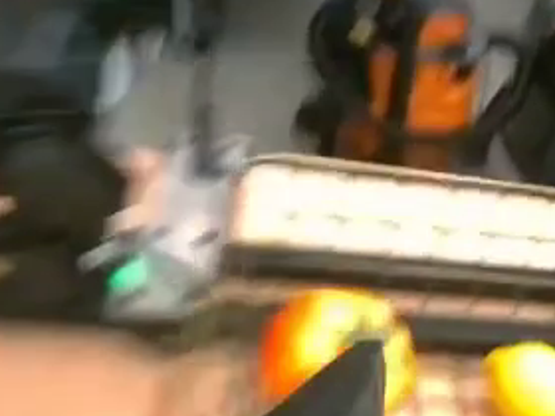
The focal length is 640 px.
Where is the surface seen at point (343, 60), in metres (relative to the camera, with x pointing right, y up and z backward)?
(0.198, 0.420, -1.879)

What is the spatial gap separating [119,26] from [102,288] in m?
0.15

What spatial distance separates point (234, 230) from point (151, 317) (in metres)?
0.10

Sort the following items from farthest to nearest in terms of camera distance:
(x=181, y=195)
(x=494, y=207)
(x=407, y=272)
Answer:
(x=494, y=207)
(x=181, y=195)
(x=407, y=272)

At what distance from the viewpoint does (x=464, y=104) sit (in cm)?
186.3

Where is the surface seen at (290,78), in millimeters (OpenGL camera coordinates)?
(62, 472, -2447)

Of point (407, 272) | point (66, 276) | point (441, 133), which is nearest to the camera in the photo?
point (66, 276)

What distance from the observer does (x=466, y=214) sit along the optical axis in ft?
1.72

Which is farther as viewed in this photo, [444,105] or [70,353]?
[444,105]

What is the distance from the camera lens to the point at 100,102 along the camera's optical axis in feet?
1.12

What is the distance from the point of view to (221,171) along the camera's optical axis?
1.666 feet

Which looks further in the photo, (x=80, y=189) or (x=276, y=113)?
(x=276, y=113)

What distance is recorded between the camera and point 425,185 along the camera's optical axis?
0.57 meters

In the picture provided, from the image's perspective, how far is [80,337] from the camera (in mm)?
408

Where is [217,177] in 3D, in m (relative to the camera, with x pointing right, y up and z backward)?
(-0.041, 0.022, -0.505)

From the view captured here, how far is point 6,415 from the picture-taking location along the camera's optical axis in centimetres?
36.6

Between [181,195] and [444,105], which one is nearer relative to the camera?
[181,195]

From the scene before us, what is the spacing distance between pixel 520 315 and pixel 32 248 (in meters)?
0.31

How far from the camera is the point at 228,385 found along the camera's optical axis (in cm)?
38.4

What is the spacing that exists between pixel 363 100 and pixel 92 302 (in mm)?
1524

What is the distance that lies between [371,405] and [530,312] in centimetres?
38.0

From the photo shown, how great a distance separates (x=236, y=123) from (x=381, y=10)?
60.9 centimetres

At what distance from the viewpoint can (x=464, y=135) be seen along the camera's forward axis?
6.109 ft
